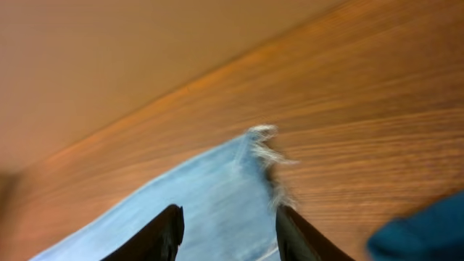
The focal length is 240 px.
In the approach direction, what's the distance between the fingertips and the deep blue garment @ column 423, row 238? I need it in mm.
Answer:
15 mm.
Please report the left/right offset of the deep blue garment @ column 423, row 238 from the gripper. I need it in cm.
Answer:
Right: 10.0 cm.
